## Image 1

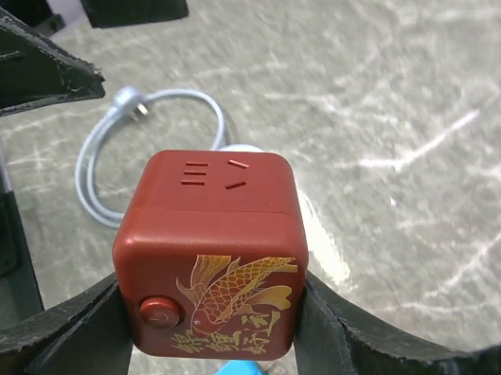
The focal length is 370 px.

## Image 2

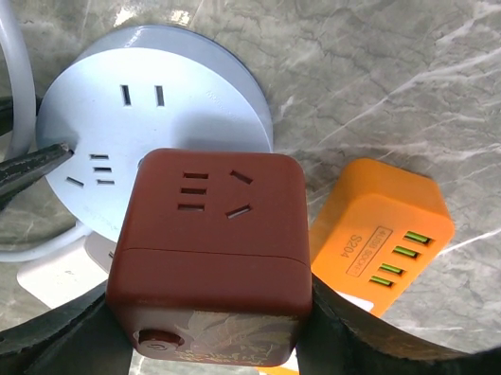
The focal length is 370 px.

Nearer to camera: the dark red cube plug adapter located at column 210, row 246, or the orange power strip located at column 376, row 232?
the dark red cube plug adapter
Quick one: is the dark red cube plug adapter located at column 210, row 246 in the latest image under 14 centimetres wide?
yes
